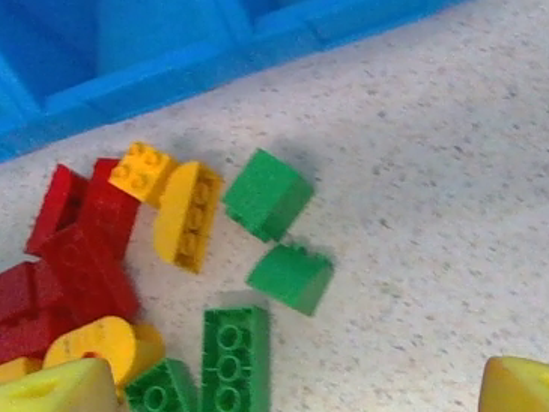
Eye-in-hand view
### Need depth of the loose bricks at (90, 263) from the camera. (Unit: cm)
35.8

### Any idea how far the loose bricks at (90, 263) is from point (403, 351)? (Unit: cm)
18.8

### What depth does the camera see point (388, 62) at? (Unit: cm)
36.1

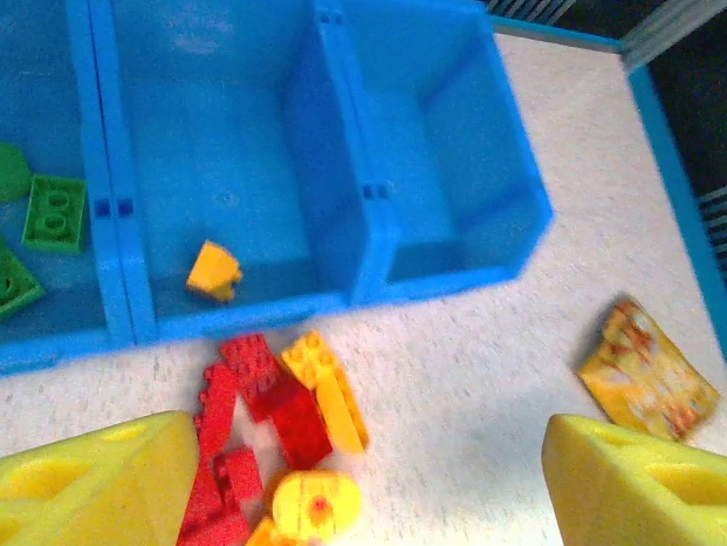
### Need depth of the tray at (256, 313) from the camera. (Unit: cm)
30.2

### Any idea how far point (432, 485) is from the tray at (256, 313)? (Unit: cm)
21.1

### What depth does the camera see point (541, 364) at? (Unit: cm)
45.5

